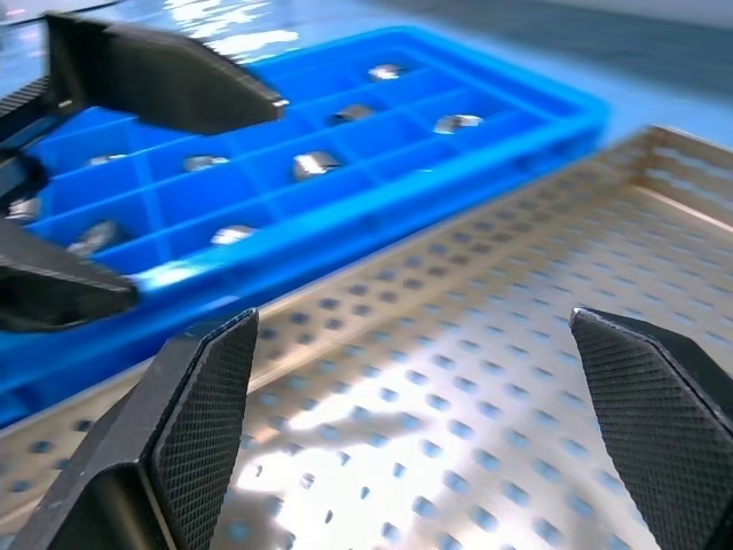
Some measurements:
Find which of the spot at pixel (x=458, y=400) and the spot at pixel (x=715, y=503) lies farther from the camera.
spot at pixel (x=458, y=400)
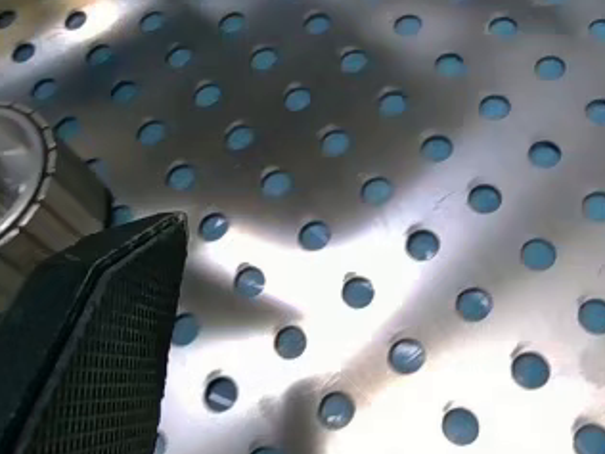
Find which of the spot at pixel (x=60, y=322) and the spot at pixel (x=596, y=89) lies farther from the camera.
spot at pixel (x=596, y=89)
